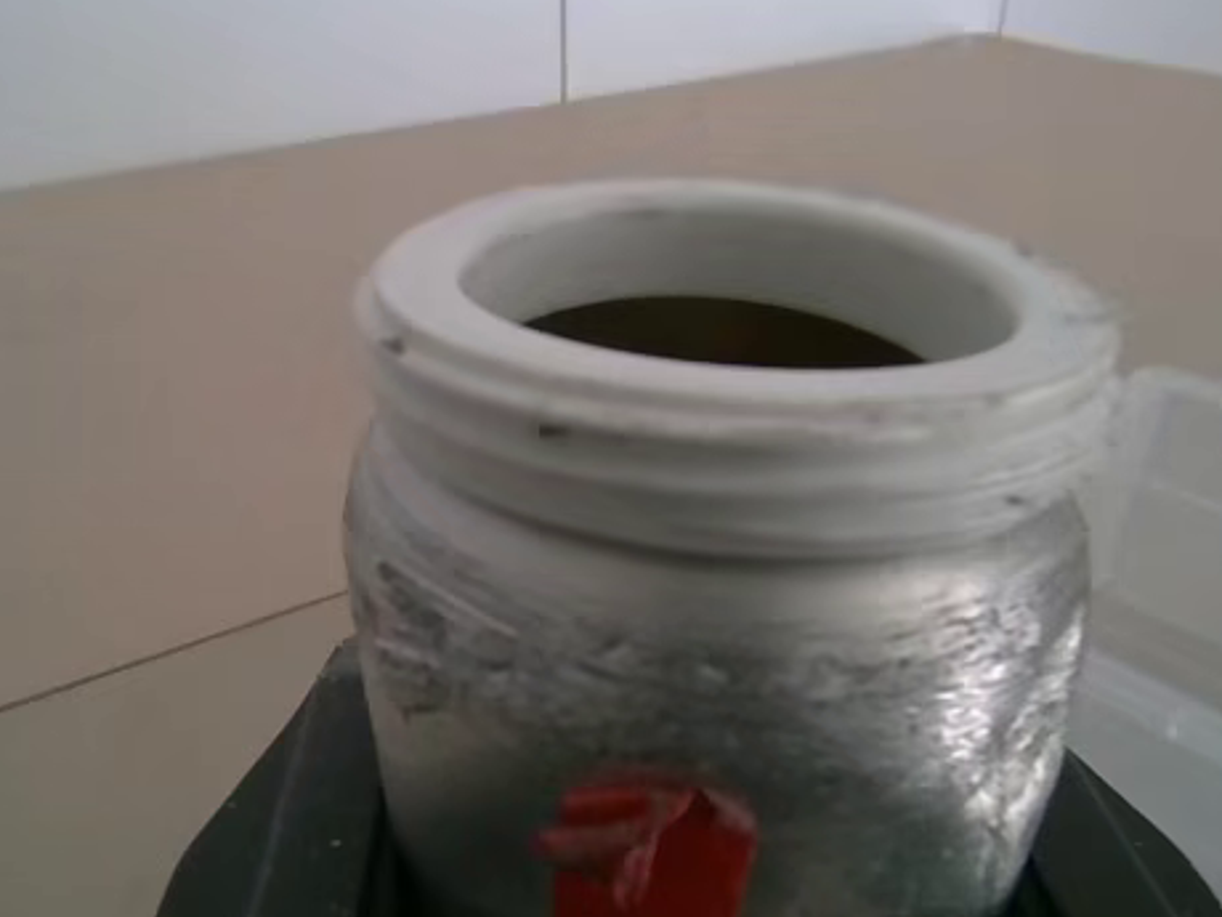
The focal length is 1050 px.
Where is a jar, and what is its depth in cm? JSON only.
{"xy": [713, 506], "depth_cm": 5.0}
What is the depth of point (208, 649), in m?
0.216
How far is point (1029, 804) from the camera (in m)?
0.061
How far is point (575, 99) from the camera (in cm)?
63.4
